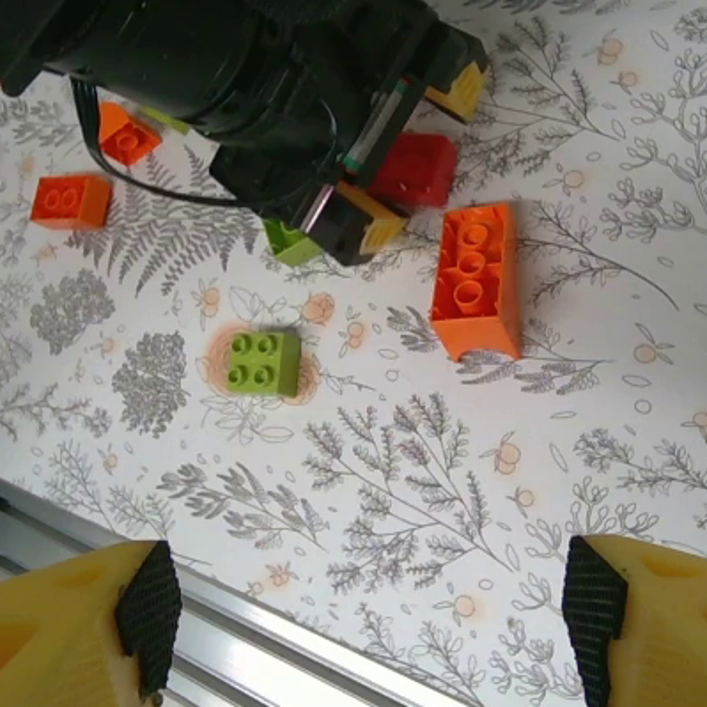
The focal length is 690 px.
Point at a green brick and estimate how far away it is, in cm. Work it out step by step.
Position in the image: (264, 358)
Edge pixels: (230, 361), (299, 364)
Size in pixels = √((299 - 230)² + (364 - 361)²) = 69 px
Physical size ≈ 3.6 cm
Depth = focal length × physical size / size in pixels = 690 × 3.6 / 69 = 36.0 cm
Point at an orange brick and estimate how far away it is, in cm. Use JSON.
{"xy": [71, 201], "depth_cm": 45.0}
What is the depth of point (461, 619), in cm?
30.4
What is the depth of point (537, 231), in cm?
33.1
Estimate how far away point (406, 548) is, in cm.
32.1
